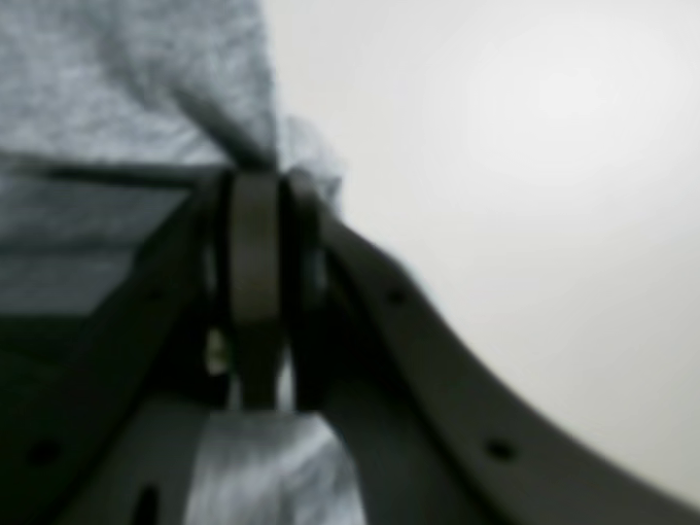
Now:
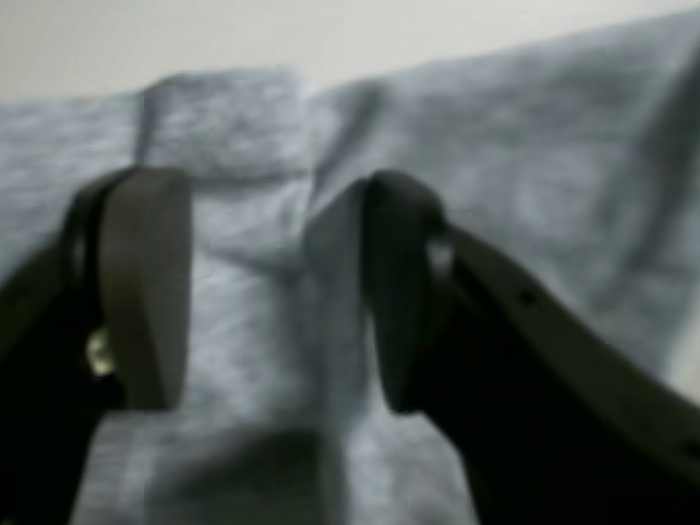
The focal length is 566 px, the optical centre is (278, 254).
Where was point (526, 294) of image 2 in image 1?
on the gripper
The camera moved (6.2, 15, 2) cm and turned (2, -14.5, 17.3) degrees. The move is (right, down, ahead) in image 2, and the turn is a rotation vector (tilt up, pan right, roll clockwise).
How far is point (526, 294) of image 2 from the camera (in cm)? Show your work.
In image 1: it moves with the camera, so can't triangulate
Depth by eye ≈ 7.9 cm
